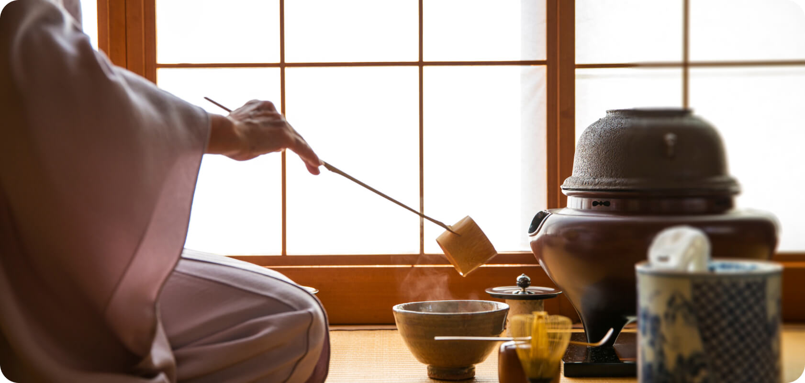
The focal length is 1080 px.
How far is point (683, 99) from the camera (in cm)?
84.7
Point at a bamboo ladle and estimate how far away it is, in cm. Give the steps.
Location: (452, 240)
Edges: (204, 97), (488, 259)
Span in pixels = sqrt((488 - 204)**2 + (259 - 97)**2) = 327 px
Real span ~ 42.0 cm
Depth = focal length * real span / span in pixels = 1080 * 42.0 / 327 = 138.7 cm
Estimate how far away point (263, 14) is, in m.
1.746
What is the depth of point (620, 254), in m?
1.183
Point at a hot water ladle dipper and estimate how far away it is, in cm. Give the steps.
Location: (365, 186)
Edges: (206, 99), (460, 234)
Span in pixels = sqrt((460 - 206)**2 + (234 - 99)**2) = 288 px
Real span ~ 35.1 cm
Depth = focal length * real span / span in pixels = 1080 * 35.1 / 288 = 131.6 cm
